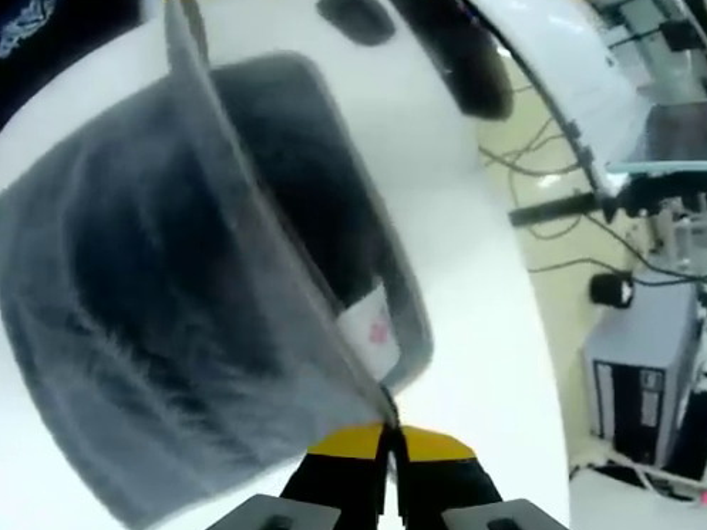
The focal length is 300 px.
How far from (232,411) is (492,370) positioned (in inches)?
10.26

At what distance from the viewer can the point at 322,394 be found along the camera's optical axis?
0.215 metres

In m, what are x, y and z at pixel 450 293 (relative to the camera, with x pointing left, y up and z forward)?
(-0.091, -0.026, 0.273)

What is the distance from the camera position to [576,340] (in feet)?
4.928

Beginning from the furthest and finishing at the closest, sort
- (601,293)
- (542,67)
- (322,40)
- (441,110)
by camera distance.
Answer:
(601,293)
(441,110)
(322,40)
(542,67)

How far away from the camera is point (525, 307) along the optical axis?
12.17 inches

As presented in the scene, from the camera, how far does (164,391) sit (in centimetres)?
17.4

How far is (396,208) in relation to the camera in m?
0.260

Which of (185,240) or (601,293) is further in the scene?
(601,293)

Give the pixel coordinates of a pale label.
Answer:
(370,333)

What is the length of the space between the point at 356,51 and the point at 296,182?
17.2 centimetres

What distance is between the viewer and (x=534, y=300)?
315mm

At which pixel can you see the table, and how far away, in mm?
[480, 304], 285 mm

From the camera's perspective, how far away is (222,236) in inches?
7.98

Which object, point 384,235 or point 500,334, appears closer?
point 384,235

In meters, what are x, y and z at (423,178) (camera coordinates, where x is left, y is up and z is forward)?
(-0.064, 0.083, 0.272)

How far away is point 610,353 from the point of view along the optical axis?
1.296 meters

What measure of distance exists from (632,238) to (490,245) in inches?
120.69

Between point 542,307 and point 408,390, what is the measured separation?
152.1 centimetres
